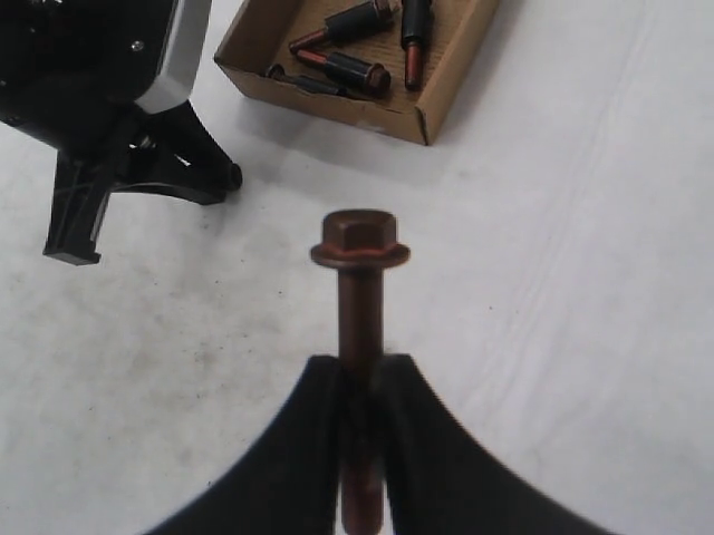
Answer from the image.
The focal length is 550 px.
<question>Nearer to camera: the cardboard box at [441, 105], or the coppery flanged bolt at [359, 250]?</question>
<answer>coppery flanged bolt</answer>
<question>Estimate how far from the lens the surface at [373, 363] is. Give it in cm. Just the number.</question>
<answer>11.0</answer>
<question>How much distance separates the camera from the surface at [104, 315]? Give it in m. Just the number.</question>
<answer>0.363</answer>
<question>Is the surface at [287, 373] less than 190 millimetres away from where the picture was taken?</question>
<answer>no</answer>
